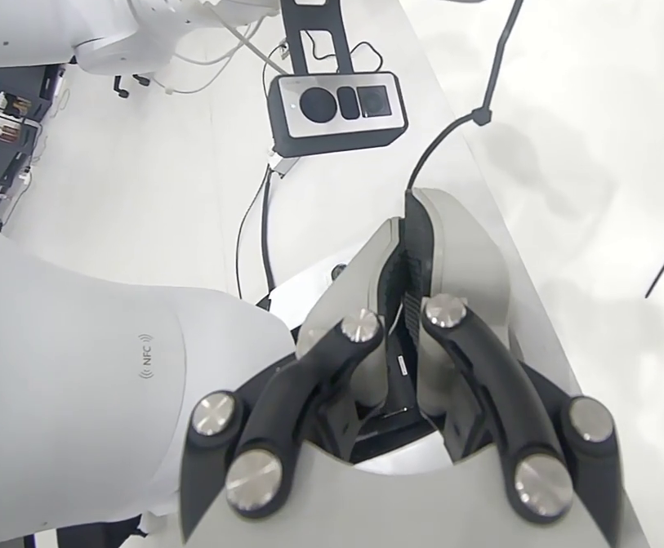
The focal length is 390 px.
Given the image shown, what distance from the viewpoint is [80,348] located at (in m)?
0.328

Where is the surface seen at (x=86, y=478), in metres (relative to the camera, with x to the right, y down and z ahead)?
(-0.186, 0.155, 0.340)

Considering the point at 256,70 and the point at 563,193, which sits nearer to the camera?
the point at 563,193

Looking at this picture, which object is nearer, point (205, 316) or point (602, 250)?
point (602, 250)

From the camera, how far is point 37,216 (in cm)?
352.1

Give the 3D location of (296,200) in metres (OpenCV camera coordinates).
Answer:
(-0.120, -0.285, 1.532)

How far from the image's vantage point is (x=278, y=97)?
184mm

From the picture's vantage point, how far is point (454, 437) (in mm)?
90

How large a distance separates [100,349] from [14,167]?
4383mm

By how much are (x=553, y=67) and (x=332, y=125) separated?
0.945ft

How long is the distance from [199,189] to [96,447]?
178.0 centimetres

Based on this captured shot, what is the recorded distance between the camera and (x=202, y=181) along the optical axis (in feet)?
6.455

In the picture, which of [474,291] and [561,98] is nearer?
[474,291]

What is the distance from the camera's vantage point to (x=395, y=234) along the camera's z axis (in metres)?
0.110

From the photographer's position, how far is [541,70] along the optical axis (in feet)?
1.119

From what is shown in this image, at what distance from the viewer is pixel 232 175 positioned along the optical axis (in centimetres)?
181.7

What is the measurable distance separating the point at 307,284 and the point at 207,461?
0.882 m

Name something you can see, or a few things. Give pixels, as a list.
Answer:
- thin black zip tie (480, 118)
